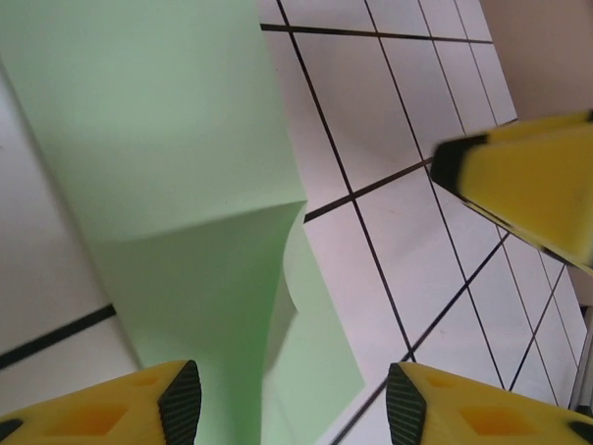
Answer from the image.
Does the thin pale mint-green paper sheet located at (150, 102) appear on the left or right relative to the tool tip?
Left.

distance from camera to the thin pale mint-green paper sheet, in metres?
Roughly 0.149 m.

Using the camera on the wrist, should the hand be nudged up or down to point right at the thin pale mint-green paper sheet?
Up.

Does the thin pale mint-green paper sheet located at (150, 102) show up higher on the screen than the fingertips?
Yes.

